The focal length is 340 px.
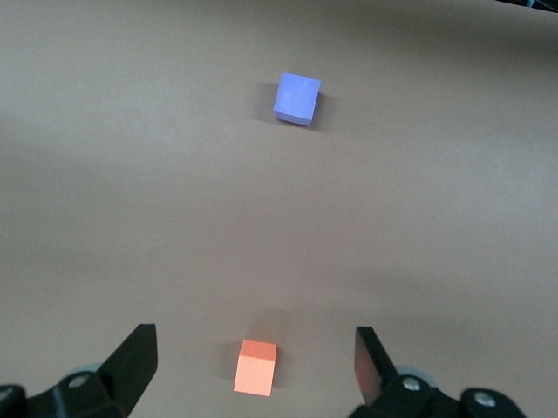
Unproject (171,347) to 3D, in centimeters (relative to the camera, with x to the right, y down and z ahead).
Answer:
(-20.0, 24.9, 61.0)

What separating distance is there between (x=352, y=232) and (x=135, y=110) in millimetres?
426

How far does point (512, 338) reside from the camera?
0.60 m

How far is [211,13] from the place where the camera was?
21.81 inches

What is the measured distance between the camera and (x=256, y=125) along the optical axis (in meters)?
0.57

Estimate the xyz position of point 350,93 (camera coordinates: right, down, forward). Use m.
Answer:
(0.115, -0.195, 0.563)

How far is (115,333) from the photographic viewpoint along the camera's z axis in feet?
2.00

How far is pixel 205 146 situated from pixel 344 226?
10.85 inches

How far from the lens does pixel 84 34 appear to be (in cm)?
56.0

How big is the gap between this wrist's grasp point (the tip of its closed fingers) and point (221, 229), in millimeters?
434

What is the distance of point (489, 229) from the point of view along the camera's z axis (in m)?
0.58

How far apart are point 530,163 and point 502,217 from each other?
102 mm

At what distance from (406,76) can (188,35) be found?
0.37 m

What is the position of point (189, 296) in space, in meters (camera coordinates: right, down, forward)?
(-0.163, 0.154, 0.600)

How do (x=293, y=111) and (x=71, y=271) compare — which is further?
(x=71, y=271)

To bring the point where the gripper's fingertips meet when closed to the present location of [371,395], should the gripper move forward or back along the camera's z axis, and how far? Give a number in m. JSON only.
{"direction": "back", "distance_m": 0.041}

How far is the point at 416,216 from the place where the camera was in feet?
1.90

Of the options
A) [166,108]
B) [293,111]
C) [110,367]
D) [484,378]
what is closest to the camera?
[110,367]

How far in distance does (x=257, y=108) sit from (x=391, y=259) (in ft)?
1.14

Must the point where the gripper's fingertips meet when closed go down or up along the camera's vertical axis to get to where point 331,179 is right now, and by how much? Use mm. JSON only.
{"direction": "up", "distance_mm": 112}

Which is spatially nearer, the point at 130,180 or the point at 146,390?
the point at 130,180

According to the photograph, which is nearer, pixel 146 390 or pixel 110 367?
pixel 110 367

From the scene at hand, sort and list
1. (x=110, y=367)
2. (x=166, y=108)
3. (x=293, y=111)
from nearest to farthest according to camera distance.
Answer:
(x=110, y=367)
(x=293, y=111)
(x=166, y=108)

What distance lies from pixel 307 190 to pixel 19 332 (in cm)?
58.3

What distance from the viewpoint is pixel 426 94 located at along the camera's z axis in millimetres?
561

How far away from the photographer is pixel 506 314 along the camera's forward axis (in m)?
0.59

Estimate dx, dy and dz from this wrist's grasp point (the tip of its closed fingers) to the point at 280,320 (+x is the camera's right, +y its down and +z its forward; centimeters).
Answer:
(0.9, 13.6, 43.8)
